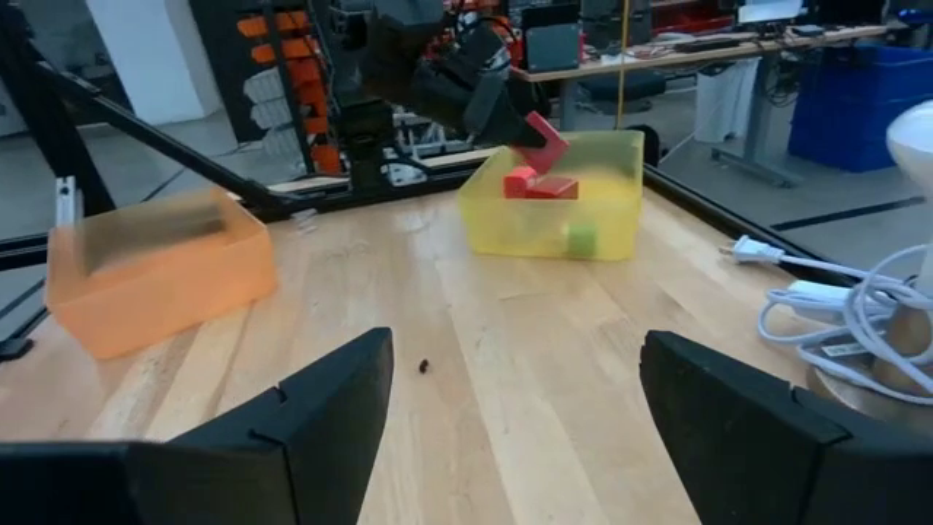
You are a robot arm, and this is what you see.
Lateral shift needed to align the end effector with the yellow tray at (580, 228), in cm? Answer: right 9.9cm
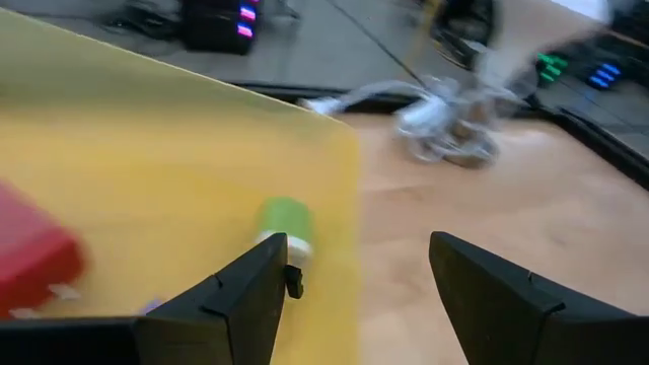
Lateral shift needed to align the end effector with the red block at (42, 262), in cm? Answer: left 12.1cm
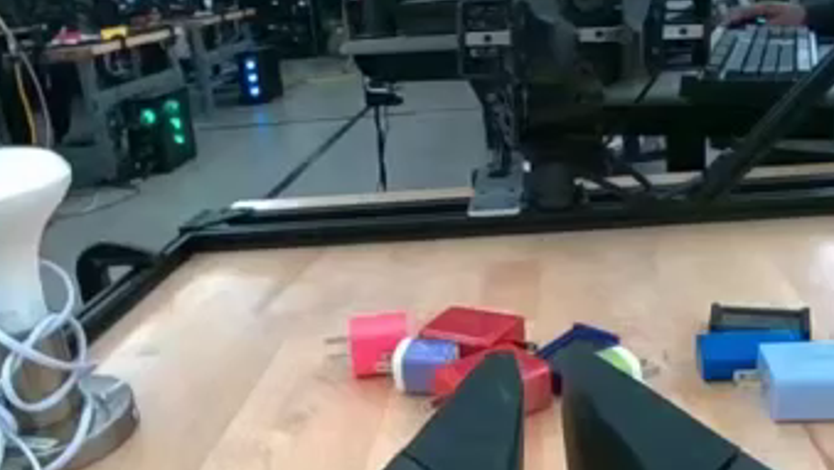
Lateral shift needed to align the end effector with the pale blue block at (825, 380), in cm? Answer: right 17.9cm
